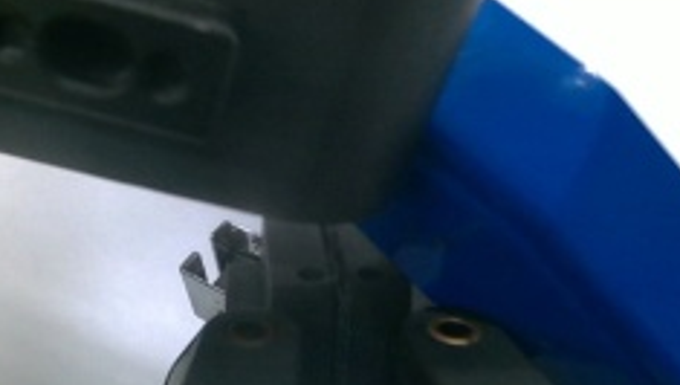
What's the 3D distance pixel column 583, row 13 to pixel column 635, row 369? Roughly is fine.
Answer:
8 inches
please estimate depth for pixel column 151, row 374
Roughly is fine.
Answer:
6 inches
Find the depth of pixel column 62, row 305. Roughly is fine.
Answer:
6 inches
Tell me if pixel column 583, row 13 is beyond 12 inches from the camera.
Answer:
no
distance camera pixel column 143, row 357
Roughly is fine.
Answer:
6 inches
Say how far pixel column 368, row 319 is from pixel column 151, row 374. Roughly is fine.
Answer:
4 inches
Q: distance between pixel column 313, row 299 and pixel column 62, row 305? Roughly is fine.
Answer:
4 inches
